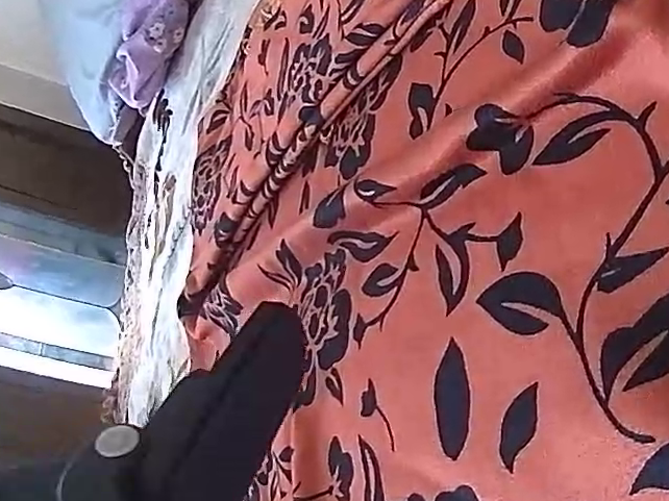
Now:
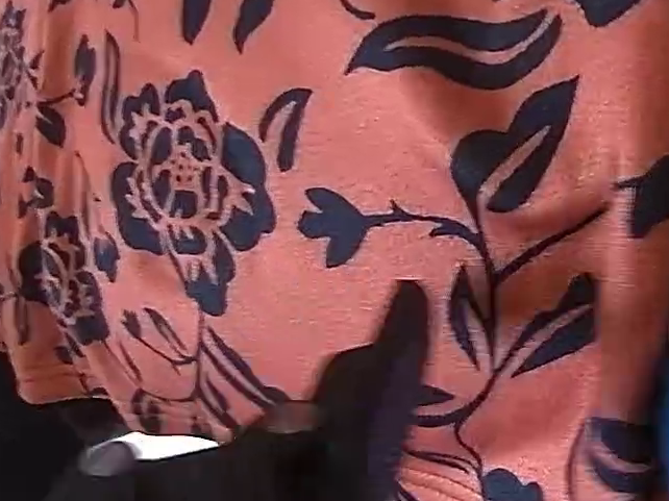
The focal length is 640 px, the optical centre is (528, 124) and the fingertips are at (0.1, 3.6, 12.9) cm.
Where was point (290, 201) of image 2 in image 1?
out of view
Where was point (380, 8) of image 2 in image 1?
[660, 430]
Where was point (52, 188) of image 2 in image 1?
out of view
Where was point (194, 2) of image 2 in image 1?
[450, 418]
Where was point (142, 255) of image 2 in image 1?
out of view
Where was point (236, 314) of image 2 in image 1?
out of view
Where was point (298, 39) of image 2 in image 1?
[573, 461]
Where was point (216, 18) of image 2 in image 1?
[477, 435]
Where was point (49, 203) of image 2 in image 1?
out of view
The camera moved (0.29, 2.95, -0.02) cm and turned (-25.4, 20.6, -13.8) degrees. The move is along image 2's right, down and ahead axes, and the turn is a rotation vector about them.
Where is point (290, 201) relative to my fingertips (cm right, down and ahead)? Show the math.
Match in image 1: out of view, so can't triangulate
Depth ≈ 15.1 cm
Right of the camera ≈ -6.0 cm
Down from the camera ≈ 1.9 cm
From the fingertips = (right, down, depth) − fingertips = (-6.0, 1.9, 15.1) − (0.1, 3.6, 12.9) = (-6.1, -1.7, 2.2) cm
Would the fingertips close on that exact spot? no
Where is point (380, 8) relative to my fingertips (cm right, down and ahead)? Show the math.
Match in image 1: (660, 430)
Lens distortion: too large to triangulate
Depth ≈ 13.8 cm
Right of the camera = (x − centre x) × depth / focal length = (380 − 528) × 13.8 / 640 = -3.2 cm
Down from the camera = (y − centre y) × depth / focal length = (8 − 124) × 13.8 / 640 = -2.5 cm
From the fingertips = (right, down, depth) − fingertips = (-3.2, -2.5, 13.8) − (0.1, 3.6, 12.9) = (-3.3, -6.1, 0.9) cm
Would the fingertips close on that exact spot? no
